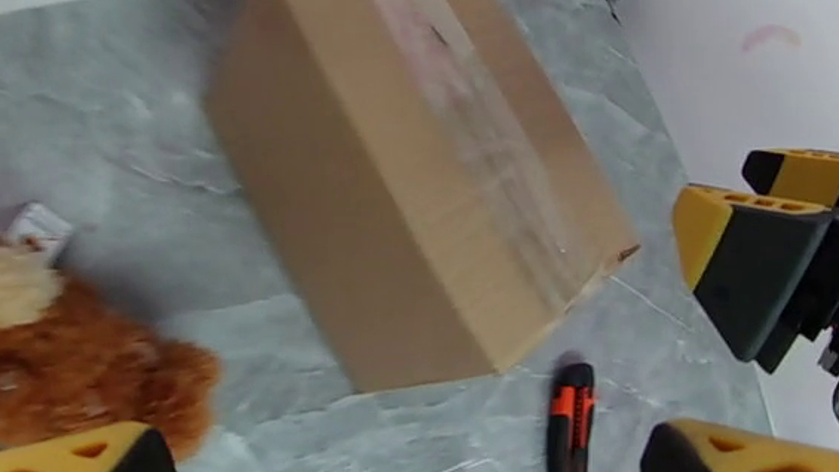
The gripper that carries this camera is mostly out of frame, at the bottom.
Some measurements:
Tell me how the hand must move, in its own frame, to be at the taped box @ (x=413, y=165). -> left by 0.1 centimeters, down by 5.3 centimeters and forward by 19.5 centimeters
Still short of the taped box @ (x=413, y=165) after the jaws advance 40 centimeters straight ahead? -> no
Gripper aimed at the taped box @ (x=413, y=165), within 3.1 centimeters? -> no
